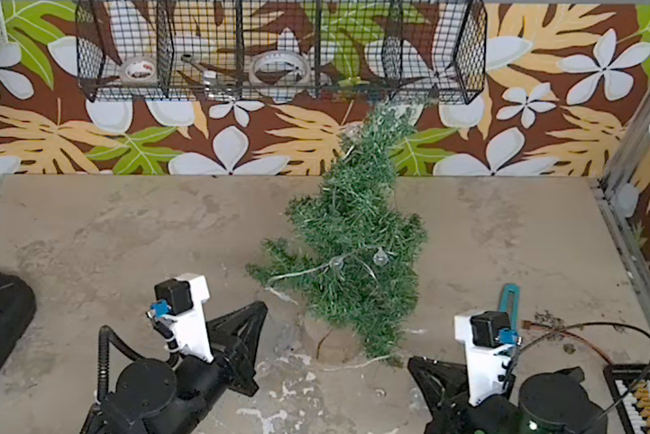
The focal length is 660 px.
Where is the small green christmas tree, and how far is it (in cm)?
(353, 253), 78.6 cm
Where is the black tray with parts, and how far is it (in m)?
(640, 391), 0.947 m
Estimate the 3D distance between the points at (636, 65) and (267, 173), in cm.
64.7
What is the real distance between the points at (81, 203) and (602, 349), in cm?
90.4
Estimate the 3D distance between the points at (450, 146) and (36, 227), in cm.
76.3
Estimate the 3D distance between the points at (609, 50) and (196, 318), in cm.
82.8
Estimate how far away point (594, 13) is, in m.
1.008
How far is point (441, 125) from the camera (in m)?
1.175
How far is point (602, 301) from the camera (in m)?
1.074
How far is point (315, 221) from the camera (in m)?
0.769
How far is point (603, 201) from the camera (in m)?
1.242
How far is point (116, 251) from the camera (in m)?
1.133
